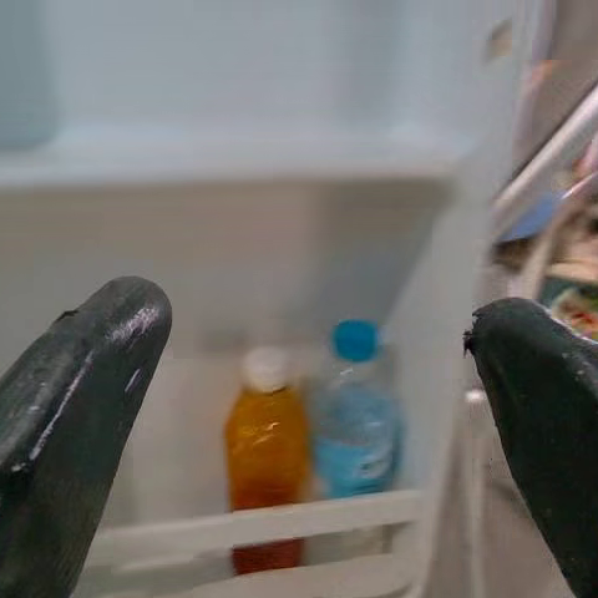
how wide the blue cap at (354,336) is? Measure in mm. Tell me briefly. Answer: The blue cap at (354,336) is approximately 27 millimeters in width.
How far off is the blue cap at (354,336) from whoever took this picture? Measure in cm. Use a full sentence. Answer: From the lens, the blue cap at (354,336) is about 30.4 centimeters away.
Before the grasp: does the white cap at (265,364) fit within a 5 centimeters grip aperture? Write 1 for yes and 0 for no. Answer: 1
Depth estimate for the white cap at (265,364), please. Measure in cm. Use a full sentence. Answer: The distance from the camera to the white cap at (265,364) is 33.1 centimeters.
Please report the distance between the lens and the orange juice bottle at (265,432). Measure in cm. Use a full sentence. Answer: In this image, the depth of the orange juice bottle at (265,432) is roughly 32.4 centimeters.
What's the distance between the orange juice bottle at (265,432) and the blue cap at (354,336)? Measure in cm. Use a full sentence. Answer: The actual distance between the orange juice bottle at (265,432) and the blue cap at (354,336) is close to 8.6 centimeters.
